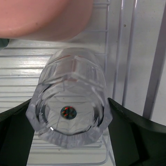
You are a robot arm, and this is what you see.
Operator: Quick one: depth of the salmon-pink tumbler at x=30, y=17?
Robot: 4.4 cm
